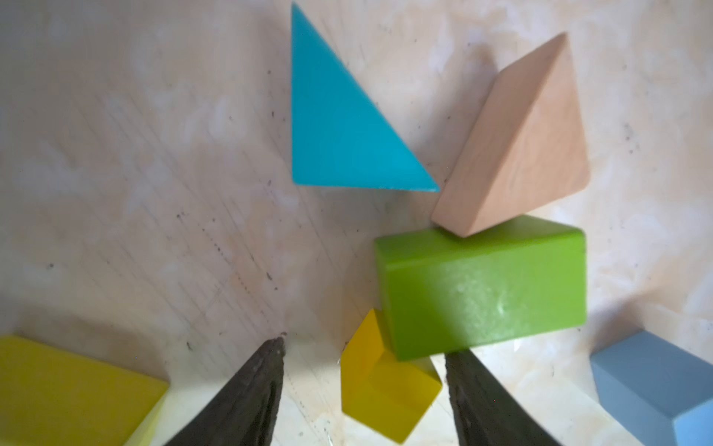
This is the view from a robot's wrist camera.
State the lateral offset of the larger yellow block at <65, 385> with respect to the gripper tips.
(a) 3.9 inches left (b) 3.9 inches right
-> (a)
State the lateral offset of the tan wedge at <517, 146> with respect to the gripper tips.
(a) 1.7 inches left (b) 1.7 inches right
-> (b)
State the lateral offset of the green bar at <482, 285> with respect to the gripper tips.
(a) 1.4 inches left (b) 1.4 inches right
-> (b)
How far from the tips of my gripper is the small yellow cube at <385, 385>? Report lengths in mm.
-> 19 millimetres
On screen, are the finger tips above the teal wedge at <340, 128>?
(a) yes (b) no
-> (b)
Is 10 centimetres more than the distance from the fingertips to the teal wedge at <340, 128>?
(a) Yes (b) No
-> (a)
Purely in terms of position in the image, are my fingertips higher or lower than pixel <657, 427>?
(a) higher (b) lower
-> (a)
